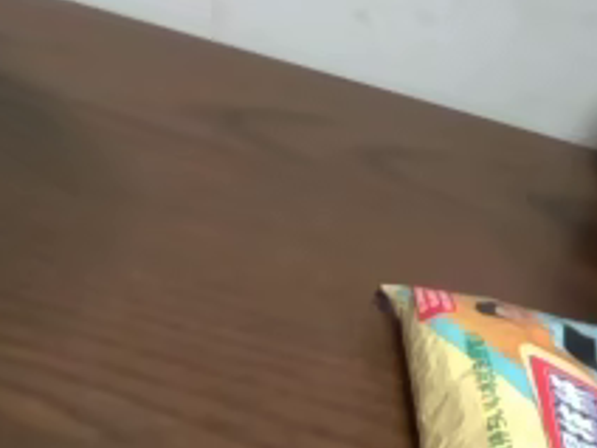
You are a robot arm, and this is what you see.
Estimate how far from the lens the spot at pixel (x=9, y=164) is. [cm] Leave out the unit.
42.3
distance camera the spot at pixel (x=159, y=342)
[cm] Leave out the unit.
35.4
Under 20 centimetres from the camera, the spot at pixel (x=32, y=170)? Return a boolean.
false
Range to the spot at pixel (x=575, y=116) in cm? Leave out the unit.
59.7
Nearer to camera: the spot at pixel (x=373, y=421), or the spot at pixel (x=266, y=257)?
spot at pixel (x=373, y=421)
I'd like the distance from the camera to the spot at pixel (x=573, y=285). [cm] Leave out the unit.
45.8
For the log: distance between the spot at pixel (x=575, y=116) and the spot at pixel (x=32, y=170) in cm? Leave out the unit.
35.1
